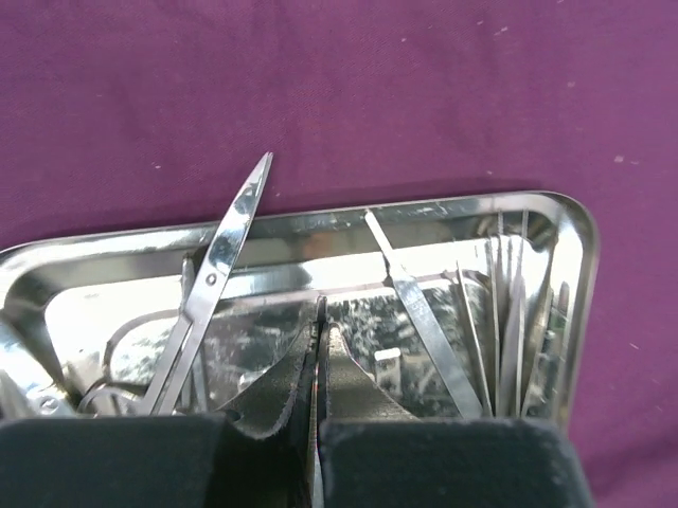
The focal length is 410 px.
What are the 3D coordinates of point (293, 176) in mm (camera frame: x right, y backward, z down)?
(-19, -150, -30)

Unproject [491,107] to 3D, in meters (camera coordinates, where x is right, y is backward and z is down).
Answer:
(0.055, -0.157, -0.057)

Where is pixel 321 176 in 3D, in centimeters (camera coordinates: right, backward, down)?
(-0.9, -15.2, -3.0)

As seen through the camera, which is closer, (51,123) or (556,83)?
(51,123)

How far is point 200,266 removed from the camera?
0.151 m

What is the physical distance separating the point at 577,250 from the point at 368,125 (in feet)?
0.363

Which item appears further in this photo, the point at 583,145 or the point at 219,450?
the point at 583,145

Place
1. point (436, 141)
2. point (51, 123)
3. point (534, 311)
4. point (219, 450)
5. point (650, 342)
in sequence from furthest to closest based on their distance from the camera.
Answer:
1. point (650, 342)
2. point (534, 311)
3. point (436, 141)
4. point (51, 123)
5. point (219, 450)

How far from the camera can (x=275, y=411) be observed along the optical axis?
0.239ft

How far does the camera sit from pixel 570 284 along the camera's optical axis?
188 mm

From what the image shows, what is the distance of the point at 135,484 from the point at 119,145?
0.433 feet

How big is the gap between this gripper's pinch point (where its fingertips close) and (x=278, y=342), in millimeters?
29

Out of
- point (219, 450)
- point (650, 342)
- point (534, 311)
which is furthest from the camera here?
point (650, 342)

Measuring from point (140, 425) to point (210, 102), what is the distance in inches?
4.93

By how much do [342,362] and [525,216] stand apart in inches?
4.44

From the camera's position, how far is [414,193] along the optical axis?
0.162 metres

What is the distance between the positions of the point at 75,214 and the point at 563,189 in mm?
189

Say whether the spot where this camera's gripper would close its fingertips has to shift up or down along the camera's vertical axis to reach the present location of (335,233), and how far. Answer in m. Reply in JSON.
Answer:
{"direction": "up", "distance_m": 0.034}

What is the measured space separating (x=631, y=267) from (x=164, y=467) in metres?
0.226

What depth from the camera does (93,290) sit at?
147mm

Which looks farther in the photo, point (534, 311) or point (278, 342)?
point (534, 311)

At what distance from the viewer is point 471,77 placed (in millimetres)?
151

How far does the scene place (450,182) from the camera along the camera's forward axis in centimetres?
16.3

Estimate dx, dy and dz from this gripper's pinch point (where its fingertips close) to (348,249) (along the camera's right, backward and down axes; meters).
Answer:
(0.009, -0.014, -0.028)

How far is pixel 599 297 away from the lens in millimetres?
200

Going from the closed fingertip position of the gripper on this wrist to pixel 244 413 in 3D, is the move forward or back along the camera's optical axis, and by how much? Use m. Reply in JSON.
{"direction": "back", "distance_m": 0.077}

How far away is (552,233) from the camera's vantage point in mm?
178
